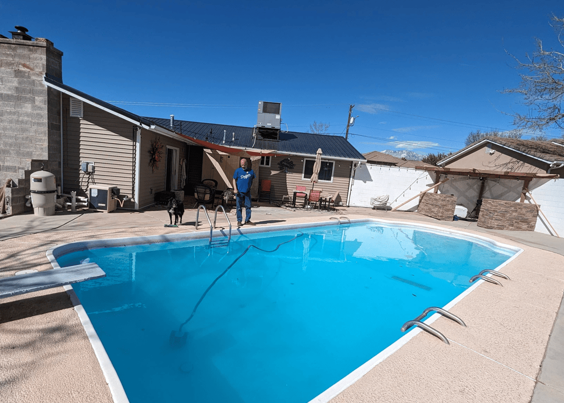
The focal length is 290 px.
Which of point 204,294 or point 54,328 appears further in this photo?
point 204,294

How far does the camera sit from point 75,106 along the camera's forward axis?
25.8ft

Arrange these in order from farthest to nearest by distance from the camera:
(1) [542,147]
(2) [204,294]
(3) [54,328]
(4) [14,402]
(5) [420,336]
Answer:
(1) [542,147] > (2) [204,294] > (5) [420,336] > (3) [54,328] > (4) [14,402]

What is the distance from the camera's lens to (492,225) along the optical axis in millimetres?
11495

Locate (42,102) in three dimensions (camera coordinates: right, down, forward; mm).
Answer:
(-6370, -2626, 7316)

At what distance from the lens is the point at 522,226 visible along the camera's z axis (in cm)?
1147

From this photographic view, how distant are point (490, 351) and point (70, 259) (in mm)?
5732

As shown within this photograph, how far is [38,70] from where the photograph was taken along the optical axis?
7.24 meters

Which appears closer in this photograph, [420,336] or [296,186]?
[420,336]

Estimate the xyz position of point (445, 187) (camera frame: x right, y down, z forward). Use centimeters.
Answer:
(770, -66, 1479)

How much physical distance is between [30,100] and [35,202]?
2952mm

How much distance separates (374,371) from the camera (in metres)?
2.47

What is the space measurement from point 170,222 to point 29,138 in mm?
4669

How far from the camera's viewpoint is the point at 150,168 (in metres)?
9.07

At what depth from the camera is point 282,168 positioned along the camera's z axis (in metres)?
14.0

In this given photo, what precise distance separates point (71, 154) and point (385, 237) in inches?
384

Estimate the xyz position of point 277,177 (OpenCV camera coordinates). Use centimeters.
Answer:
(-29, -112, 1405)

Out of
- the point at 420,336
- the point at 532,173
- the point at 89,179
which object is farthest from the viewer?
the point at 532,173

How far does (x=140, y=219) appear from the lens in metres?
7.43

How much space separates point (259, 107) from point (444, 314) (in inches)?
572

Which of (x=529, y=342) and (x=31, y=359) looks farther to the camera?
(x=529, y=342)

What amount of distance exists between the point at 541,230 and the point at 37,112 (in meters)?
16.7

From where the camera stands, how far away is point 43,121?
24.1ft
